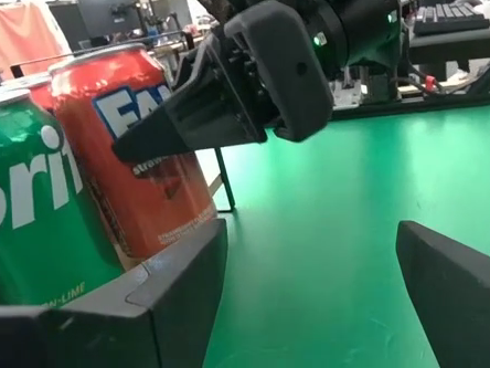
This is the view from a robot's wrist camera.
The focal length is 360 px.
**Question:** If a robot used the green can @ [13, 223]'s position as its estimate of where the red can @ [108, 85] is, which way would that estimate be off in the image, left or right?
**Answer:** left

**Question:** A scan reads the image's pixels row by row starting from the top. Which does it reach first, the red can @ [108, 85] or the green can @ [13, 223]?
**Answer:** the red can

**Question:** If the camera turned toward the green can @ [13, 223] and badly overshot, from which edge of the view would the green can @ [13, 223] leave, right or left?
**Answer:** right

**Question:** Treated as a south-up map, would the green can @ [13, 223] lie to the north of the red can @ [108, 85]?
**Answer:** yes

